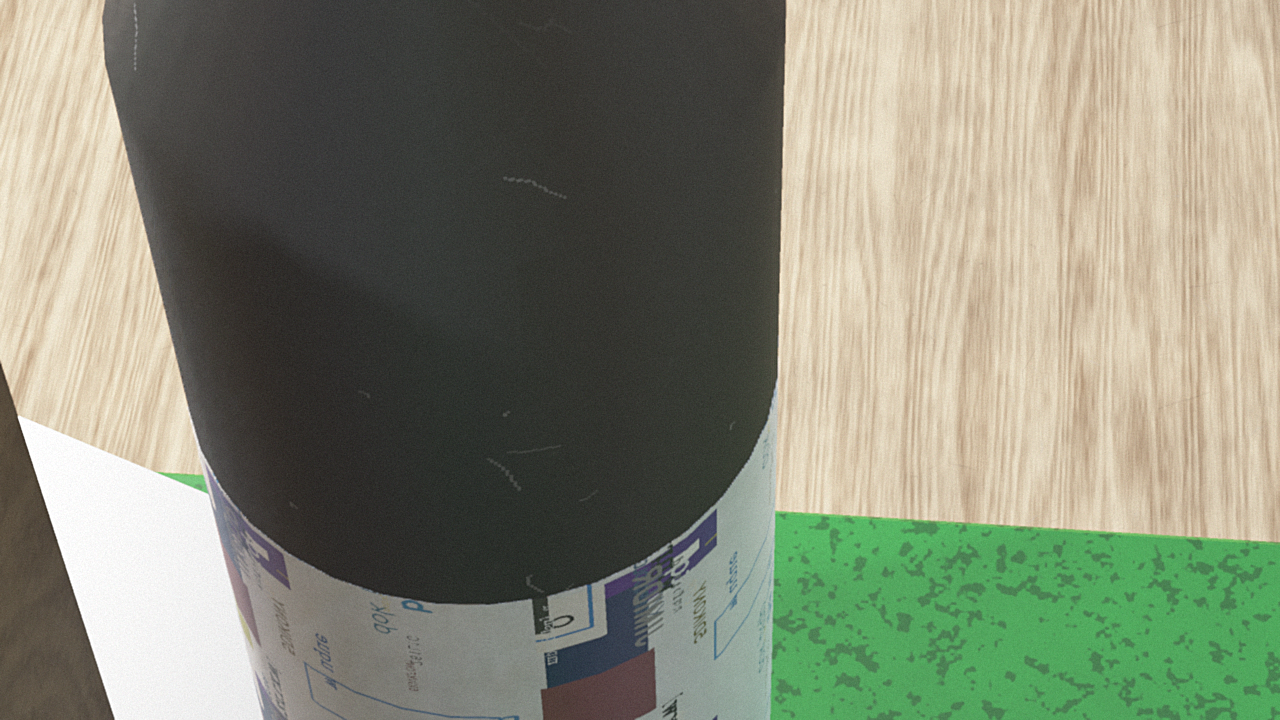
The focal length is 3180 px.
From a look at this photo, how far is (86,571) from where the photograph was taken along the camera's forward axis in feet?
2.075

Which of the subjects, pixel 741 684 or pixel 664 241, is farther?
pixel 741 684

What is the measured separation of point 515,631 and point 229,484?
0.150 feet

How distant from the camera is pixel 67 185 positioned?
1677 mm

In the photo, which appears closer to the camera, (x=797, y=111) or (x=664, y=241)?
(x=664, y=241)

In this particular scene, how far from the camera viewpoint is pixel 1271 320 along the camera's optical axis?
1609mm

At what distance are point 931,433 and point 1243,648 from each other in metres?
0.955

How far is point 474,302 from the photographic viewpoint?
15.27 inches

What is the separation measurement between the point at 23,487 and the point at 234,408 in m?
0.035

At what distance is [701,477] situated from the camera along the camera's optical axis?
1.459ft

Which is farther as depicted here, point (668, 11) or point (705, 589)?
point (705, 589)

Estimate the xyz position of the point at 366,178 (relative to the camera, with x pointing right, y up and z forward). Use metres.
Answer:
(-0.033, 0.022, 0.378)

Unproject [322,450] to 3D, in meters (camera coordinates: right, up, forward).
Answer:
(-0.042, -0.012, 0.421)

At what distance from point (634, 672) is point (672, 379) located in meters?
0.069

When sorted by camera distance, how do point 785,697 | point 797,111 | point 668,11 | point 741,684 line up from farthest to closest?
1. point 797,111
2. point 785,697
3. point 741,684
4. point 668,11

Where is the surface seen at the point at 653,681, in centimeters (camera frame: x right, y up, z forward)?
(0.2, -4.8, 47.8)

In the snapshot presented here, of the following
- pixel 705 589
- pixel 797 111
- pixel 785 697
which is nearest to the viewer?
pixel 705 589

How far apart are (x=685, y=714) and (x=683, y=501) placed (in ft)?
0.198

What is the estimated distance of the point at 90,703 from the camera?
447mm

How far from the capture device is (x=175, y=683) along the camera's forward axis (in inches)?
24.30

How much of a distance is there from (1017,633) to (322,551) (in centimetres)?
21.6

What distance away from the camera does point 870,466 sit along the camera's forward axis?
156.3 centimetres

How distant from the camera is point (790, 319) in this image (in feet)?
5.302
